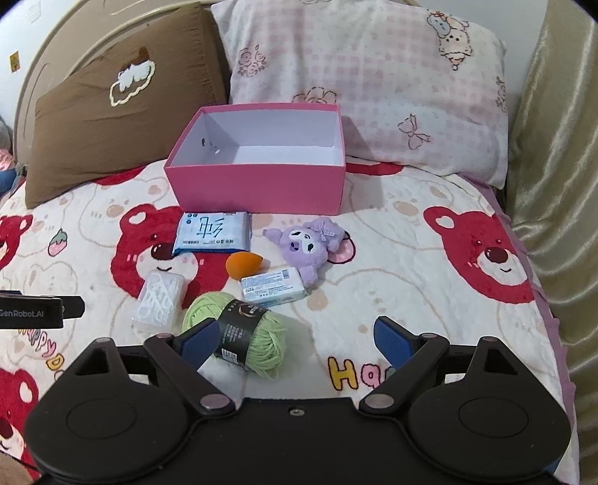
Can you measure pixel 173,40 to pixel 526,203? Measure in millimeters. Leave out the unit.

1075

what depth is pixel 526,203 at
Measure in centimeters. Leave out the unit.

66

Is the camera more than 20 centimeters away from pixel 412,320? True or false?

true

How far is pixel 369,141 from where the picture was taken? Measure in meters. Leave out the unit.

0.53

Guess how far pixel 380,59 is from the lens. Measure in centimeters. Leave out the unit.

43

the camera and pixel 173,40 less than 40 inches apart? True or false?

true

